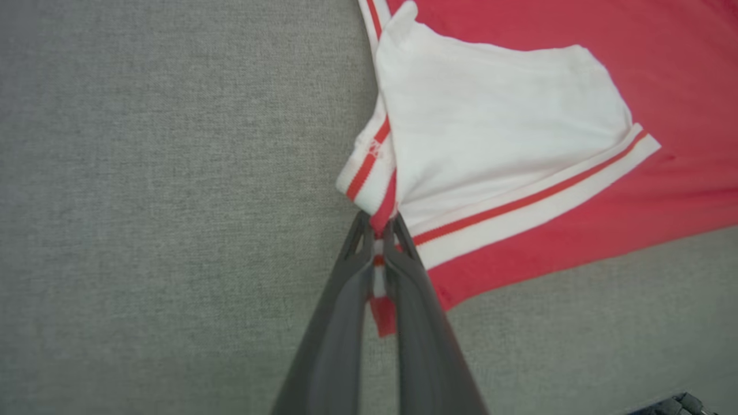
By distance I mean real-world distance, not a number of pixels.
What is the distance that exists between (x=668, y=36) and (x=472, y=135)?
0.18 meters

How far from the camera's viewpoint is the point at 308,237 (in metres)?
0.13

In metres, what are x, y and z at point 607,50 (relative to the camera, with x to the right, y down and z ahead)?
(0.151, -0.093, 0.170)

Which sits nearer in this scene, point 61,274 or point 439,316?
point 439,316

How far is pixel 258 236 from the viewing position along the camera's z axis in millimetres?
128

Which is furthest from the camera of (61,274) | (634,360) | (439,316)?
(634,360)

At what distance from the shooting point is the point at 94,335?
11.5cm

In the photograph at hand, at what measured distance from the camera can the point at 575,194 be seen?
15.0cm

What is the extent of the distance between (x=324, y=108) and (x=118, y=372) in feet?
0.49

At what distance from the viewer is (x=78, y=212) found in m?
0.12

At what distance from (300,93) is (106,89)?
0.09 meters

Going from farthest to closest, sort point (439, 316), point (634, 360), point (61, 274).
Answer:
point (634, 360), point (61, 274), point (439, 316)

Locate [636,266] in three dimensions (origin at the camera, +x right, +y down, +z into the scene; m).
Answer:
(0.151, 0.038, 0.152)

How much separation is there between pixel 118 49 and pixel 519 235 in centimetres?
22.3

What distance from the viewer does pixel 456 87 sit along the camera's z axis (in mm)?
146

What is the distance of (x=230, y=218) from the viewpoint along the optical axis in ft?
0.42

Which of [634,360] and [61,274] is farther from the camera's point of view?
[634,360]

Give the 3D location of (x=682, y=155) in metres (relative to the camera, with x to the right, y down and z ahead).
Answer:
(0.196, -0.026, 0.165)

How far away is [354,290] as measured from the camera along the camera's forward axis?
70 mm

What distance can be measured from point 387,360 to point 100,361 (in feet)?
0.41

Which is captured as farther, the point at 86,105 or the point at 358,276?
the point at 86,105

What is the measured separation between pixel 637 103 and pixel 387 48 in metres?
0.16

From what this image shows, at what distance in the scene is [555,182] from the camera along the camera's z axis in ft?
0.49
